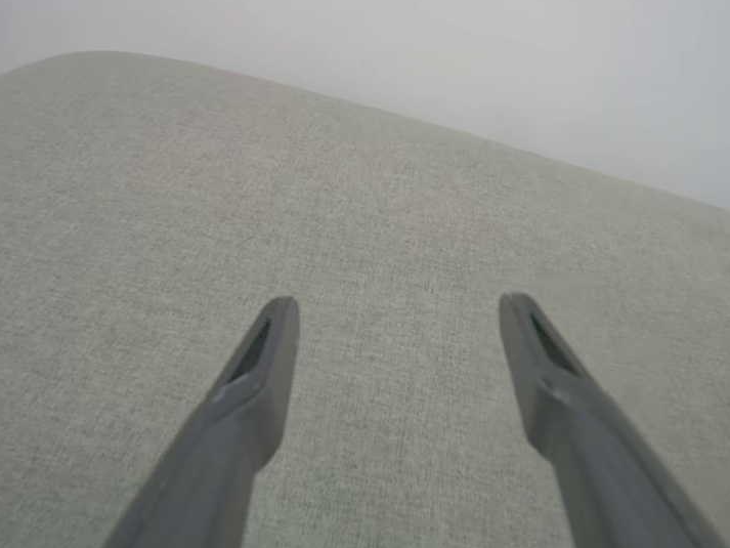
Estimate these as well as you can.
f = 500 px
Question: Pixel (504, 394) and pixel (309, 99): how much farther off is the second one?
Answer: My estimate is 206 mm.

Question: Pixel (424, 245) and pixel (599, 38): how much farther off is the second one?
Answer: My estimate is 225 mm.

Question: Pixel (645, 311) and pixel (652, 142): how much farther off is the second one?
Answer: My estimate is 302 mm.

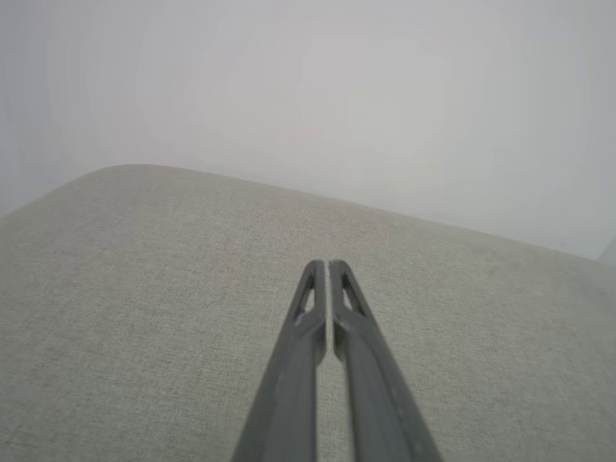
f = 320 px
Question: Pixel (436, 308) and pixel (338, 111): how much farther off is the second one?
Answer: My estimate is 277 mm.

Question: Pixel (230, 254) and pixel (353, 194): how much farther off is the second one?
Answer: My estimate is 327 mm.

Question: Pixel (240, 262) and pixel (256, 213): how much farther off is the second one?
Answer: My estimate is 87 mm.

